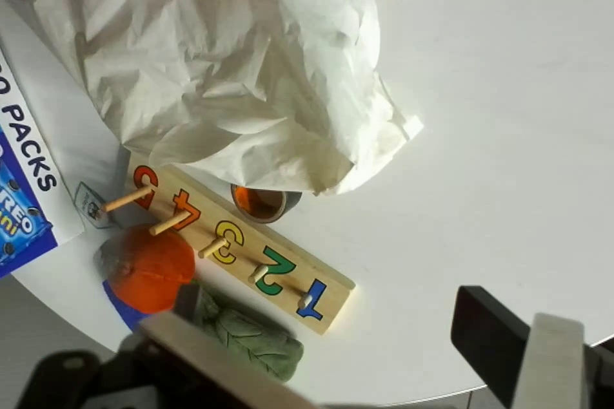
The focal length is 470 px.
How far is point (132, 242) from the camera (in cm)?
38.5
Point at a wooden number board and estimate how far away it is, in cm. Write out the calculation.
Position in the image: (244, 248)
Opposite edges: (131, 176), (340, 311)
Span in the image = √((340 − 131)² + (311 − 176)²) = 249 px
Physical span ≈ 20.9 cm
Depth = focal length × physical span ÷ span in the image = 470 × 20.9 ÷ 249 = 39.4 cm
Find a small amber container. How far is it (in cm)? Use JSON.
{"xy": [263, 203], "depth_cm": 35.4}
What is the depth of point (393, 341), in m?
0.37
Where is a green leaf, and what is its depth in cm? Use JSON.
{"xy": [253, 342], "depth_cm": 40.1}
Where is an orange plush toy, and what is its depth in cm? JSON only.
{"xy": [151, 266], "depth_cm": 37.5}
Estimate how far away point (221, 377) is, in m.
0.09
